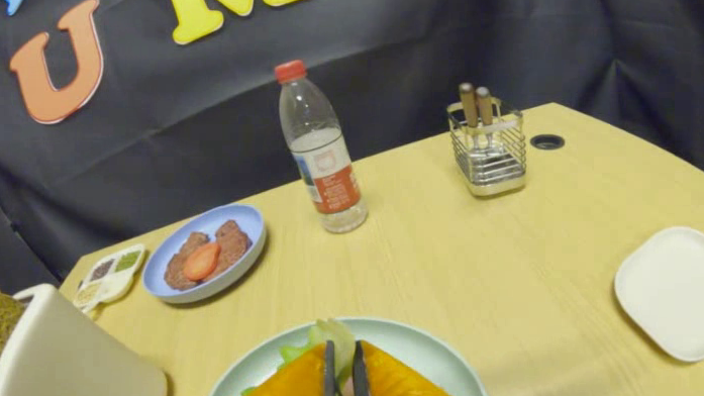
Would the blue plate @ (242, 213) get closer to the centre if the camera's view shifted left?
[1] yes [2] no
[1] yes
If this photo were flipped top-to-bottom, on which side would the blue plate @ (242, 213) appear, left or right?
[1] left [2] right
[1] left
